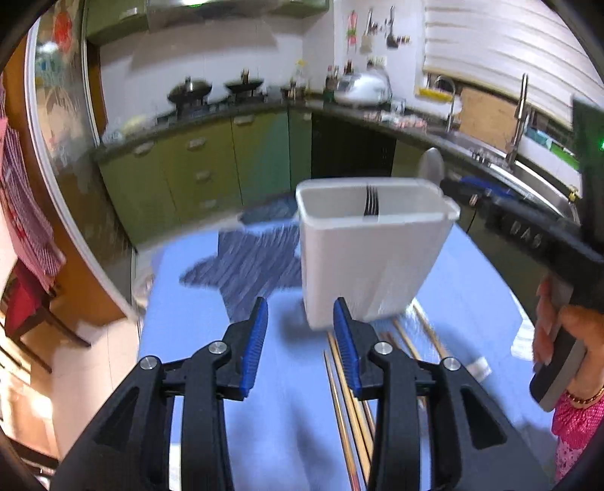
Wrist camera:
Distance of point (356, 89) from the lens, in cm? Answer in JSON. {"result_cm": 107.6}
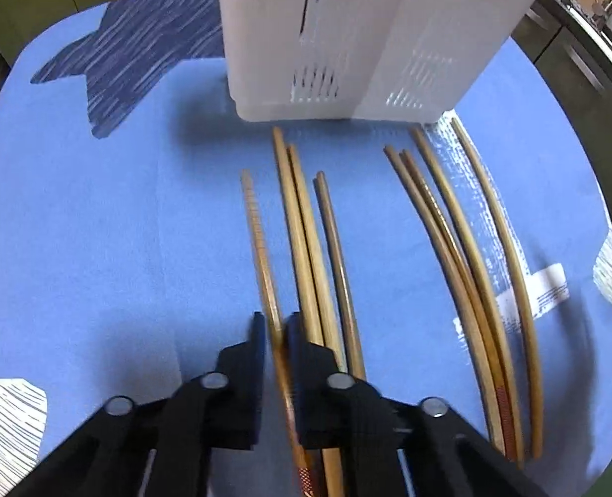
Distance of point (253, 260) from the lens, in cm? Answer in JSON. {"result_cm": 13.8}
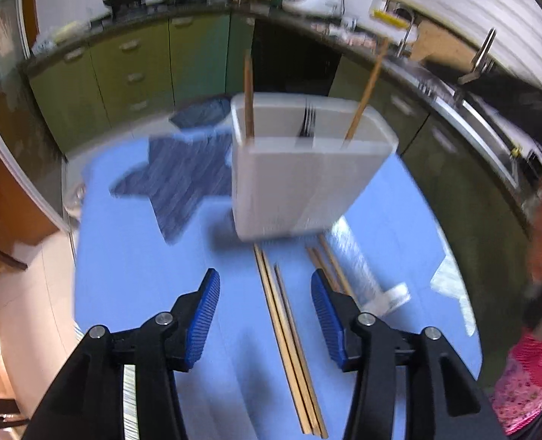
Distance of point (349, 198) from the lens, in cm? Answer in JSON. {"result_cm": 24.4}
